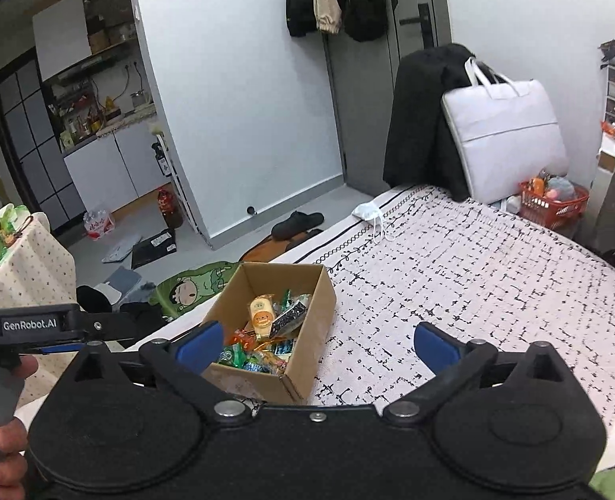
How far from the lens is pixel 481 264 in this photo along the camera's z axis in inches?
19.04

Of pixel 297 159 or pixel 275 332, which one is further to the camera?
pixel 297 159

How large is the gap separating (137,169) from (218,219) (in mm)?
1279

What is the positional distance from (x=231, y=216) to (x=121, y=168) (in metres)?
1.356

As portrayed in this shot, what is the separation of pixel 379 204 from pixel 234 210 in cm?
101.0

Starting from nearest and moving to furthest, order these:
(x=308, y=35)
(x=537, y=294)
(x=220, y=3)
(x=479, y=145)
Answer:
(x=537, y=294)
(x=479, y=145)
(x=220, y=3)
(x=308, y=35)

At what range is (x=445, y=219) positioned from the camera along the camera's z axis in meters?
0.608

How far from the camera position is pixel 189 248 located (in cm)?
160.8

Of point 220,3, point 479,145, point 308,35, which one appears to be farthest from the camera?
point 308,35

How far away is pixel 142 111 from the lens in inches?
81.95

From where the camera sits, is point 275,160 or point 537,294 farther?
point 275,160

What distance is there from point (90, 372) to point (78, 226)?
124.21 inches

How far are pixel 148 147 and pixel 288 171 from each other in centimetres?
137.9

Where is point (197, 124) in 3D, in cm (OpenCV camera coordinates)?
(-51.6, -58.4, 123.2)

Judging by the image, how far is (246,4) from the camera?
3.436ft

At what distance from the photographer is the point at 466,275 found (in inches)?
18.71

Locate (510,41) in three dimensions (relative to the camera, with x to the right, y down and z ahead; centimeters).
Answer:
(67.8, -70.7, 63.1)

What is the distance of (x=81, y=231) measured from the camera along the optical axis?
2.187 m

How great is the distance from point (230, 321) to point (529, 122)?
0.837 m

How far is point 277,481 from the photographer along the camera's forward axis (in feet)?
0.122

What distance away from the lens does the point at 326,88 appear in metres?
1.514

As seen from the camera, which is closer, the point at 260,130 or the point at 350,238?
the point at 350,238

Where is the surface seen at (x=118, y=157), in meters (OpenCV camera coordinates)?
(-1.567, -0.757, 2.007)
